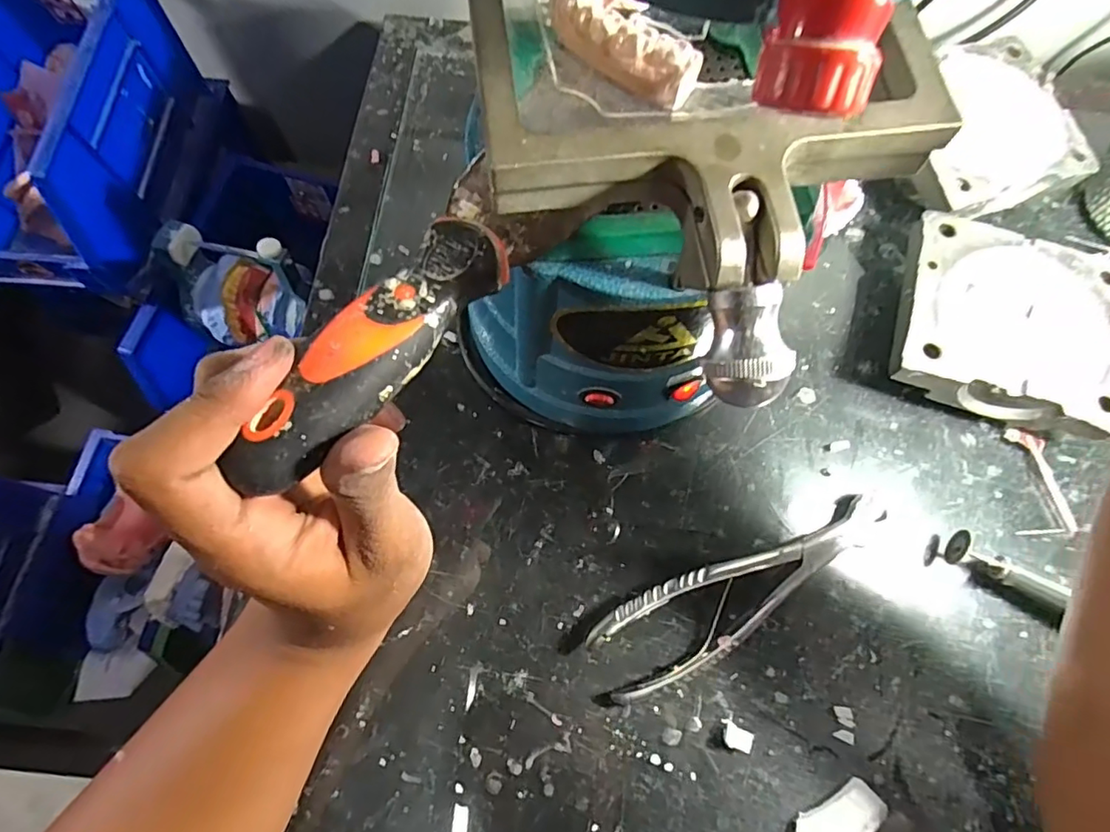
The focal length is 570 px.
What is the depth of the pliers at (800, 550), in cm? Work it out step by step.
Opposite edges: (585, 646), (877, 501)
Real span across the line of sight ≈ 18.1 cm
Span in pixels = sqrt((877 - 585)^2 + (646 - 501)^2) = 326 px
Distance from the camera = focal length * real span / span in pixels = 570 * 18.1 / 326 = 31.6 cm
